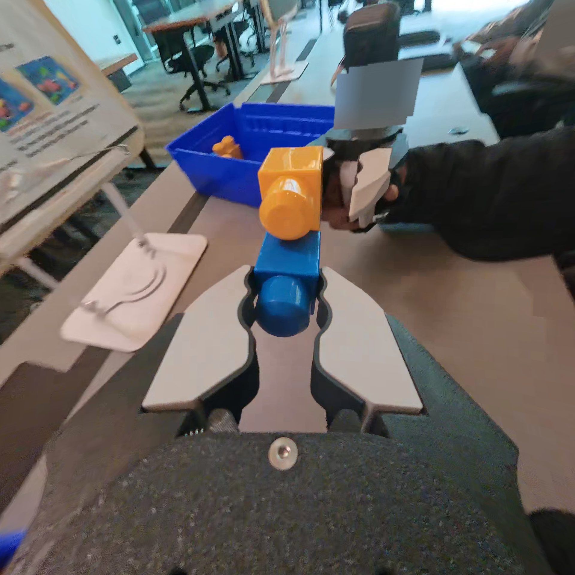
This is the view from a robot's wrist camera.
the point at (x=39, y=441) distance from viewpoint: 281 mm
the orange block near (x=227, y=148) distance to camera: 547 mm
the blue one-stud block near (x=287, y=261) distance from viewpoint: 120 mm
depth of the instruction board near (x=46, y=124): 262 mm
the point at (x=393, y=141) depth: 229 mm
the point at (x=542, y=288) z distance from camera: 291 mm
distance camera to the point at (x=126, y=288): 387 mm
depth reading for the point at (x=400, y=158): 206 mm
